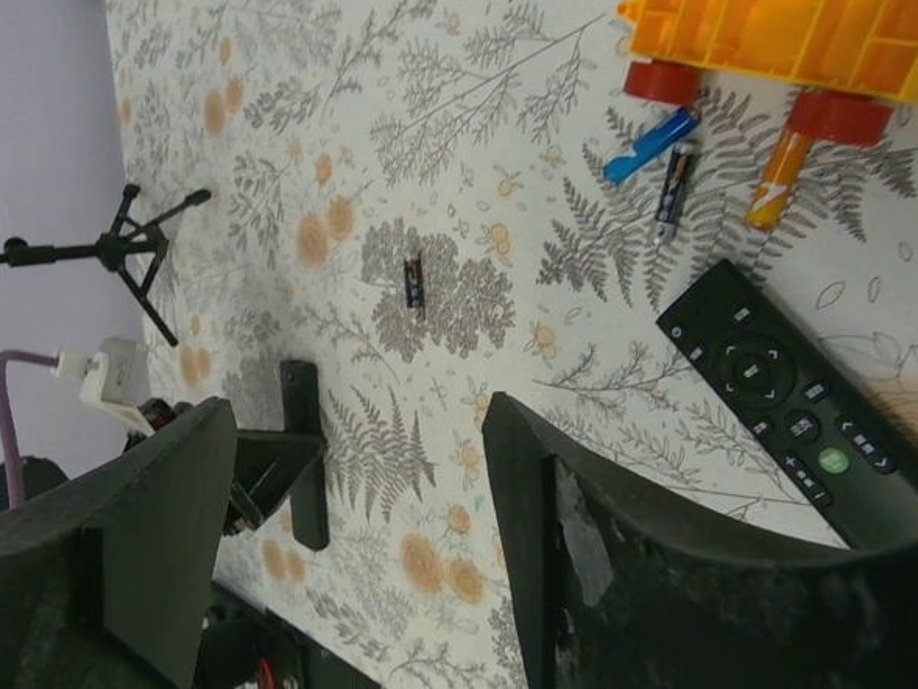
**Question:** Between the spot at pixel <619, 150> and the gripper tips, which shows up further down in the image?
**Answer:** The gripper tips.

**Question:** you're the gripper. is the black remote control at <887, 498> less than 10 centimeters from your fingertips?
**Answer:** No.

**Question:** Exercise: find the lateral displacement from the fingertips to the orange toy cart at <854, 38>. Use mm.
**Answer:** Right 153 millimeters.

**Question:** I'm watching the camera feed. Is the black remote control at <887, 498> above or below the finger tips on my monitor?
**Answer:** Below.

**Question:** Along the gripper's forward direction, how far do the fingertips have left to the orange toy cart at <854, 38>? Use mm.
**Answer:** 119 millimeters.

